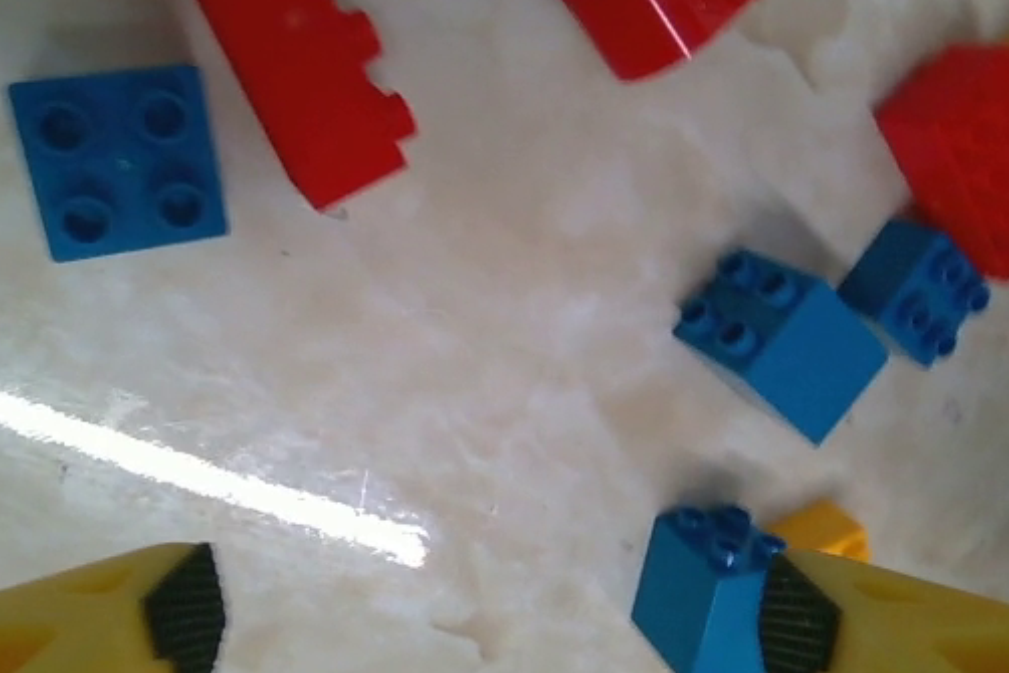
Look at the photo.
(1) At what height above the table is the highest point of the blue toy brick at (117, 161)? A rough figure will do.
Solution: About 2 centimetres.
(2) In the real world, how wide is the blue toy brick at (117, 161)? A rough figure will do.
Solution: About 3 centimetres.
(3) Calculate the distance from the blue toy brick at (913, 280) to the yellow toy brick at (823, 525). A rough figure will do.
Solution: About 9 centimetres.
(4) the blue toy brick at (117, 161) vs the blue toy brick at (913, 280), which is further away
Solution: The blue toy brick at (913, 280).
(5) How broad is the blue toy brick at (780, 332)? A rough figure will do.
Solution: About 3 centimetres.
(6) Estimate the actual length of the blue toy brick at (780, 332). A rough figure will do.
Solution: About 5 centimetres.
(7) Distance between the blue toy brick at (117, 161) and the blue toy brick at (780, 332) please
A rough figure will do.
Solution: About 15 centimetres.
